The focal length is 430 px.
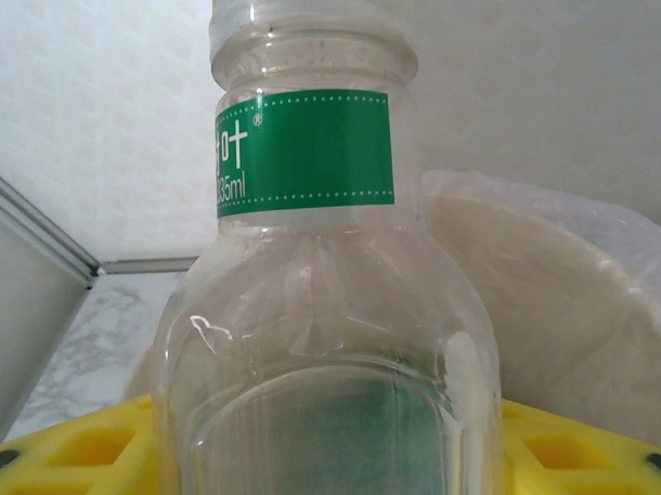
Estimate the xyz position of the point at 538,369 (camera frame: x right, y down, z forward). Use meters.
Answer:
(0.140, 0.082, 0.285)

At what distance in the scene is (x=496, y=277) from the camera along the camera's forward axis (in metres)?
0.258

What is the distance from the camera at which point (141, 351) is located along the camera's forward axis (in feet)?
2.061

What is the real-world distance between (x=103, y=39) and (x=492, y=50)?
1.247 feet

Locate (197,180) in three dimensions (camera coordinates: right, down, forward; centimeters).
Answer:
(-18.1, -9.2, 57.9)

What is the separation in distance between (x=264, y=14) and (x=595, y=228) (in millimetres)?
175

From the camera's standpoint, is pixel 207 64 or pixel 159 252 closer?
pixel 207 64

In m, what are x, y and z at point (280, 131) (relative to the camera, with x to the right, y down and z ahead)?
(-0.009, -0.022, 0.080)

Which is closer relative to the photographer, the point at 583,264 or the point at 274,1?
the point at 274,1

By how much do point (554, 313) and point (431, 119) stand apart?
10.62 inches

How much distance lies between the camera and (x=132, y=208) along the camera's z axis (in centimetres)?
65.7

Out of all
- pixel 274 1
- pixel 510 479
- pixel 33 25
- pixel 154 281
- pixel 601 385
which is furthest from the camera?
pixel 154 281

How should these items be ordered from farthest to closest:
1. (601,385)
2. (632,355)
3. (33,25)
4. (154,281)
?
(154,281)
(33,25)
(601,385)
(632,355)

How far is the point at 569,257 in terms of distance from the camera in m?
0.200

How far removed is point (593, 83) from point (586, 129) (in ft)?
0.171

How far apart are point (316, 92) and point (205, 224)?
609 mm

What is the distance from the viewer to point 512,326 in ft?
0.932

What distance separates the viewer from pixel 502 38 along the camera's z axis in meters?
0.368

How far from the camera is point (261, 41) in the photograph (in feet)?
0.274

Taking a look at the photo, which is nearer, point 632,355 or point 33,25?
point 632,355

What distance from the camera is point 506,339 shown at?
0.299 metres

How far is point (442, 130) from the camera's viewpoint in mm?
454

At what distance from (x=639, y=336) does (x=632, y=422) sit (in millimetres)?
50
